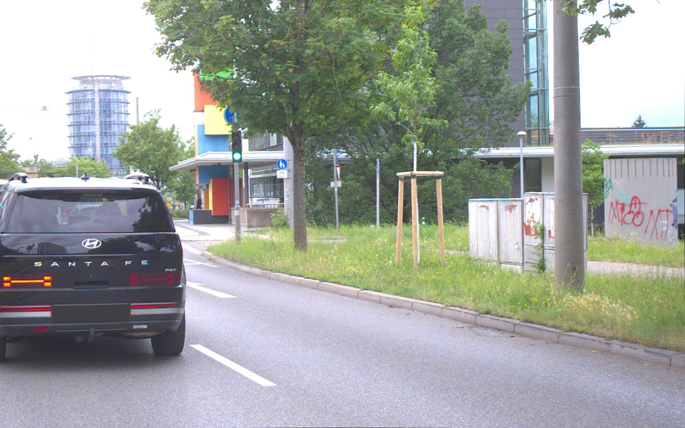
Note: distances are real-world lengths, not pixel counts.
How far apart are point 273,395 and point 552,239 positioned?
10.4 metres

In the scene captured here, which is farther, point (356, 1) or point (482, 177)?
point (482, 177)

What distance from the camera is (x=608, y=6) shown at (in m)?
14.4

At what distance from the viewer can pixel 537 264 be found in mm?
19421

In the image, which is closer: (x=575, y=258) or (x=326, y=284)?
(x=575, y=258)

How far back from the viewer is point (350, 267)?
71.4 feet

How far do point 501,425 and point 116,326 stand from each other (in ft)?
11.8

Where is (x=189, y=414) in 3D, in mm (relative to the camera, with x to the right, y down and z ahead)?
(-1073, 1449, 8701)

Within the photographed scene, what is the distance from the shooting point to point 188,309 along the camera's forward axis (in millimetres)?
10517

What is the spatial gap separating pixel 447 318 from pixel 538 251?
4551 mm

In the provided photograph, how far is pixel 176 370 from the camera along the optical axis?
10.8 meters

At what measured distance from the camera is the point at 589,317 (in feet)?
43.0

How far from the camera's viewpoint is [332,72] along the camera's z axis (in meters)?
25.8

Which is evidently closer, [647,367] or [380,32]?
[647,367]

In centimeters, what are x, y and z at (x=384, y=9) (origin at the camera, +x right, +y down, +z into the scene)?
(95, -426, 2611)

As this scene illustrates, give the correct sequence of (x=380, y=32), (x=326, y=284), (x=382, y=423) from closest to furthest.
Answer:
(x=382, y=423) < (x=326, y=284) < (x=380, y=32)

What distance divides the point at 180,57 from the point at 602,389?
69.2ft

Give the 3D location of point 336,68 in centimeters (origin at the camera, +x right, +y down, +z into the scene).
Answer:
(-7, -307, 2670)

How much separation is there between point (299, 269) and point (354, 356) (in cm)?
1136

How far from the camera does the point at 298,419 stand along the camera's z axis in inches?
328

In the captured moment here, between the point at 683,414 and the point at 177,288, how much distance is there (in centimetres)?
425

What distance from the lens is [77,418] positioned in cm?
842

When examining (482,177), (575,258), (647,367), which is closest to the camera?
(647,367)
